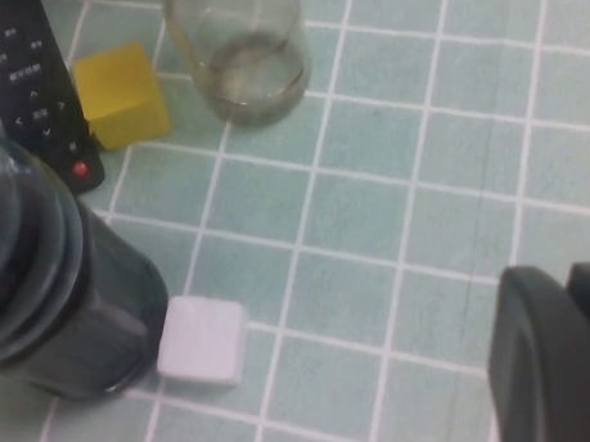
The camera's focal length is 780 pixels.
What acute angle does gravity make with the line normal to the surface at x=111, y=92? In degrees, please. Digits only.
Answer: 3
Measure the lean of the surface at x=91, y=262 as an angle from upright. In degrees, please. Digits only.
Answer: 2
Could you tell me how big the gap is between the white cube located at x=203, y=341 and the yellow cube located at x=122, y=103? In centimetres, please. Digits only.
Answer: 9
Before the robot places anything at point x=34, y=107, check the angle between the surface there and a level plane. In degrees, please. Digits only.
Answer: 3
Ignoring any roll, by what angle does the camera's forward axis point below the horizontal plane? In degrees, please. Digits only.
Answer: 71
